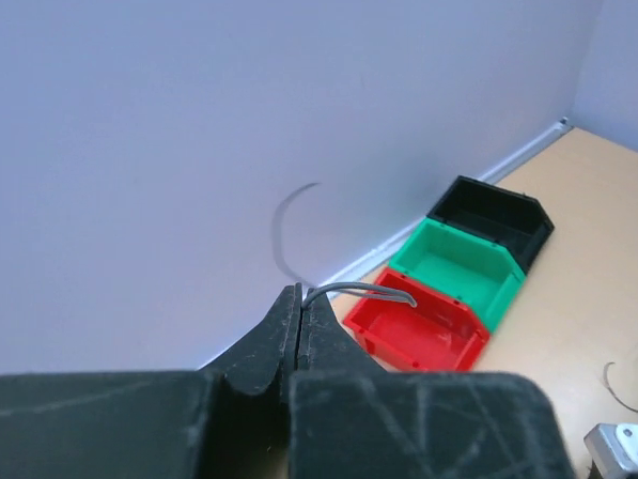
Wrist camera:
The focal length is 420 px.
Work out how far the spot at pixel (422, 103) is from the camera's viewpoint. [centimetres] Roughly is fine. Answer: ~65 centimetres.
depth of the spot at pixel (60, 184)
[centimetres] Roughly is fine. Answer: ~42 centimetres.
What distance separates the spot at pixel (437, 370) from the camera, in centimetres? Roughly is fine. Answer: ~61 centimetres.
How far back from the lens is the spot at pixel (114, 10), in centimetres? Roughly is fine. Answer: ~36 centimetres.
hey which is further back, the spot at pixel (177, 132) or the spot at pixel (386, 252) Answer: The spot at pixel (386, 252).
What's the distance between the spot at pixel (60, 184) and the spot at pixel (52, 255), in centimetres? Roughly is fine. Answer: ~9 centimetres.
